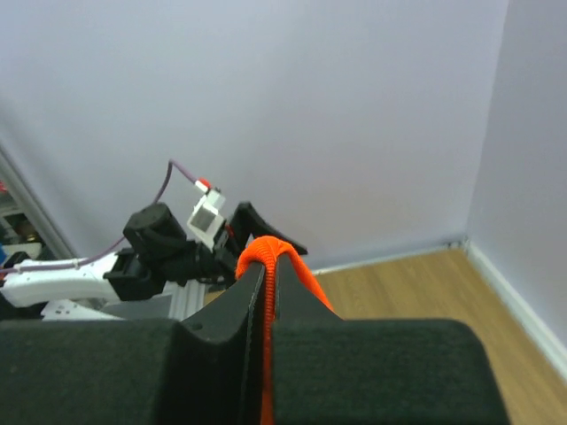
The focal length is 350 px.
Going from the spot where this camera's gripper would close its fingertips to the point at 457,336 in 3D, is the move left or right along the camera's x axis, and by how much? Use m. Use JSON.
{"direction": "right", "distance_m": 0.021}

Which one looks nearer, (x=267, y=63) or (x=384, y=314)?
(x=267, y=63)

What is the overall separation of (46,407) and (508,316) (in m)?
0.917

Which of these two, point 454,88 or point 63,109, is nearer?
point 63,109

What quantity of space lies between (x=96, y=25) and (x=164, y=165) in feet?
0.917

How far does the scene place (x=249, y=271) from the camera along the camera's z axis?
0.400ft

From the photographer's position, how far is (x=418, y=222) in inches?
36.79

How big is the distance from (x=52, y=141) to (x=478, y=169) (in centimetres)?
96.0

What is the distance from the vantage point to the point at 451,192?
0.887 meters

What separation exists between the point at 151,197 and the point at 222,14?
1.367ft

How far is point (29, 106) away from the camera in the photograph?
2.154 ft

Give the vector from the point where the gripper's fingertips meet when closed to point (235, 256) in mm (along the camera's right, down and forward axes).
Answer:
(-67, 40, 357)

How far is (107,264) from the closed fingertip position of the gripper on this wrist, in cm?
48.9

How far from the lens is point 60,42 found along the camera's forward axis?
1.970 ft

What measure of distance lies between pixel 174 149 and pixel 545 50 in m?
0.714

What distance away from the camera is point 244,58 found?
2.133 ft

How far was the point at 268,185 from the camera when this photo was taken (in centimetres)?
81.7

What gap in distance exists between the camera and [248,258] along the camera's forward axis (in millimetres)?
135

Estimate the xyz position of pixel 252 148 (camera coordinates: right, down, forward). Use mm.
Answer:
(-72, -144, 758)

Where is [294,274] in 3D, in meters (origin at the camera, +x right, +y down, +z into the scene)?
(0.003, 0.019, 0.114)

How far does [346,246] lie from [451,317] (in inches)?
12.04

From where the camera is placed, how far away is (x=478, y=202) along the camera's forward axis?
35.34 inches

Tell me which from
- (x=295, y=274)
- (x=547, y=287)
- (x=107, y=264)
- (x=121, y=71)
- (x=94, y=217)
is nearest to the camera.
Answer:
(x=295, y=274)

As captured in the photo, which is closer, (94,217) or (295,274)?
(295,274)

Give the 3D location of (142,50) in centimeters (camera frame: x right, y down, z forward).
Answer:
(-25.7, -29.5, 62.2)

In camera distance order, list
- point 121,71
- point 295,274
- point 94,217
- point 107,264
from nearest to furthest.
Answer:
point 295,274 < point 107,264 < point 121,71 < point 94,217

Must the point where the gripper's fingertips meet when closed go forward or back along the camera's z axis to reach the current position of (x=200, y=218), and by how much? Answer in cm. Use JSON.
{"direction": "forward", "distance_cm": 29.7}
